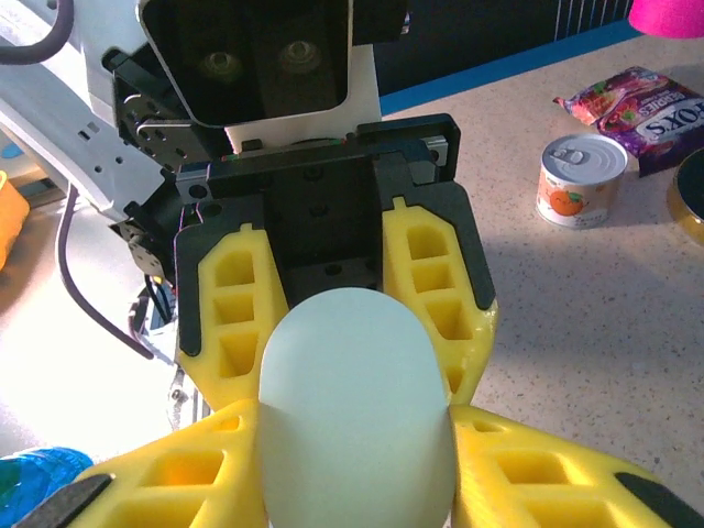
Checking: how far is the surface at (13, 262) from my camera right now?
24.9 inches

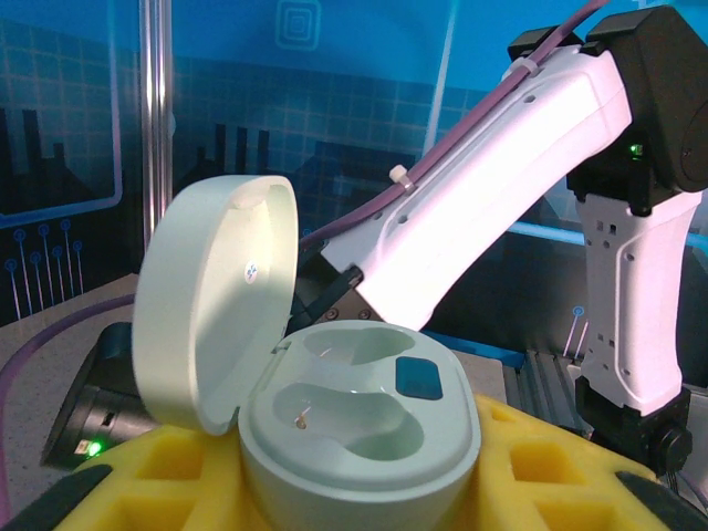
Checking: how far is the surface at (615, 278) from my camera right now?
12.5 inches

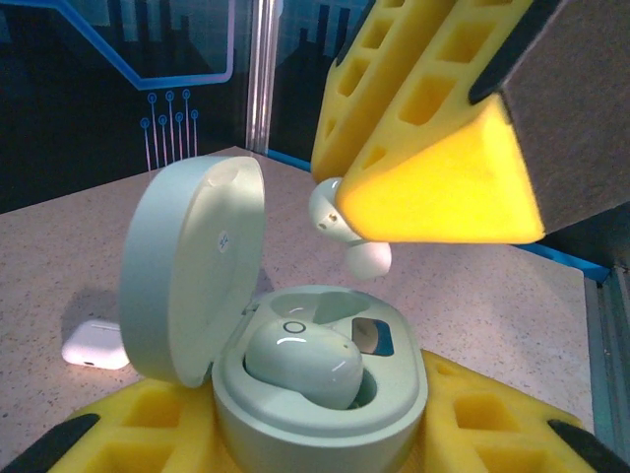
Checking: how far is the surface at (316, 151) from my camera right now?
3.9 inches

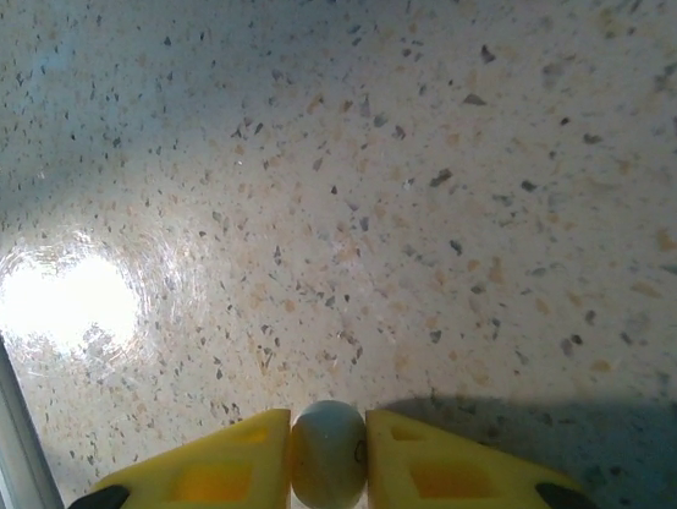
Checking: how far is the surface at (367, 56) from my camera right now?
3.7 inches

